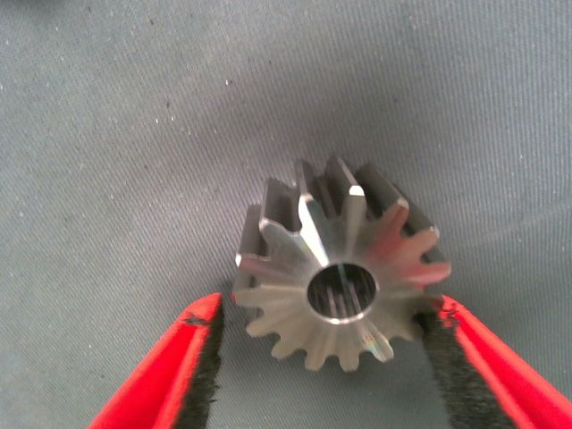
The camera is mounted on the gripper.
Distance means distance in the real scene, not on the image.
Prompt: how far away is pixel x=498, y=164 from pixel x=260, y=141
Spell it out.
Response: three inches

Prompt: Pixel x=351, y=359 to pixel x=254, y=71, how far? Spell it out.
Response: three inches

Prompt: How far away from the viewer does pixel x=327, y=307 sit? Spell it out.
Response: three inches

Prompt: Not the pixel distance, the real one: how far is pixel x=86, y=248 from pixel x=327, y=307? Spell it out.
Response: three inches

Prompt: What depth does the camera see pixel x=498, y=164 at? Spell it out.
Response: four inches

Prompt: How far into the scene is pixel x=86, y=248, counting from the camera? Spell it out.
Response: four inches

